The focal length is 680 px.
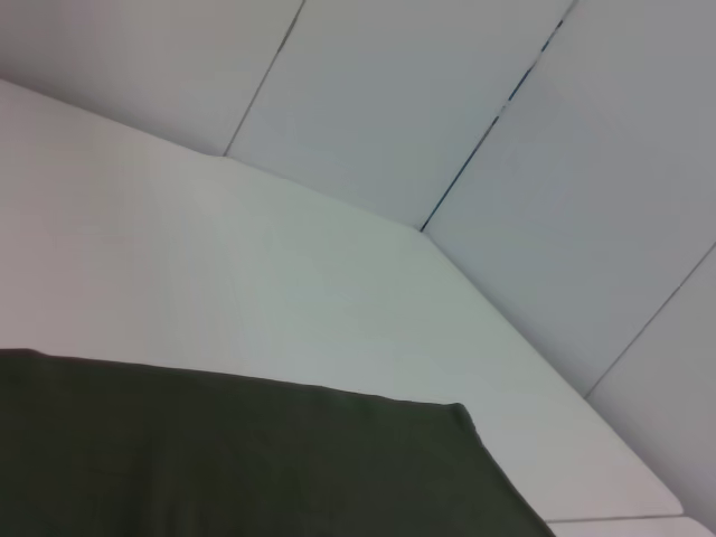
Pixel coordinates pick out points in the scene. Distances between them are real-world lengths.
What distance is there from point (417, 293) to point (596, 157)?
33.1 centimetres

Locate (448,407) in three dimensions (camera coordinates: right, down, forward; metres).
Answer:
(0.090, 0.124, 0.630)

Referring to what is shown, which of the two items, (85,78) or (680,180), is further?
(680,180)

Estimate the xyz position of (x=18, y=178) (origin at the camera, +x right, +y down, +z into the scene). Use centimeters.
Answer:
(-27.3, -7.9, 56.7)

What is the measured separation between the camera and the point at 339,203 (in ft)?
3.36

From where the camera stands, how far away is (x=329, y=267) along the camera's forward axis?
0.78 meters

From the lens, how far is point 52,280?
1.546 ft

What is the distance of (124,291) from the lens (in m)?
0.51

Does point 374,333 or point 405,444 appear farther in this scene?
point 374,333

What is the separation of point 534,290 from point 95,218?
64.3 cm

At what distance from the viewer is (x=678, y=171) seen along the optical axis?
0.88m

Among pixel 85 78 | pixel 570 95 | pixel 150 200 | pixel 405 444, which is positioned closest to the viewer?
pixel 405 444

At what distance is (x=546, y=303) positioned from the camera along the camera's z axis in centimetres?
97.9

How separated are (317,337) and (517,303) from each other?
483 mm

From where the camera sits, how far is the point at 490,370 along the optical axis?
78.6cm

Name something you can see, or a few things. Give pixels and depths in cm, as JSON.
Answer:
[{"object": "shirt stand pale panelled walls", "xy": [470, 91], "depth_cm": 103.7}]

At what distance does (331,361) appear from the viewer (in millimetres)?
593

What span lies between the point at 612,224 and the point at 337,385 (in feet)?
1.78
